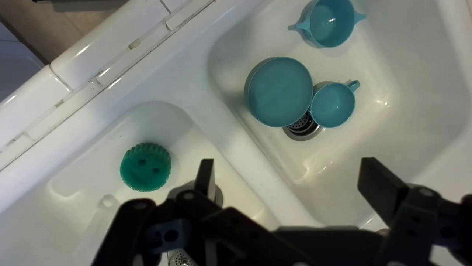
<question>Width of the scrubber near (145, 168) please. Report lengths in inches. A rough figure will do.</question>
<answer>Probably around 4 in.</answer>
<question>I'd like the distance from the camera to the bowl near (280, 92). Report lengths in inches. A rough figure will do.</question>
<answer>It's about 23 in away.</answer>
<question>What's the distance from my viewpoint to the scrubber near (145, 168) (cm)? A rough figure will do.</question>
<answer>Around 55 cm.</answer>
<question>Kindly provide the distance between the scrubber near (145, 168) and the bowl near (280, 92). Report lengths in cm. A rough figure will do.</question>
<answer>About 32 cm.</answer>
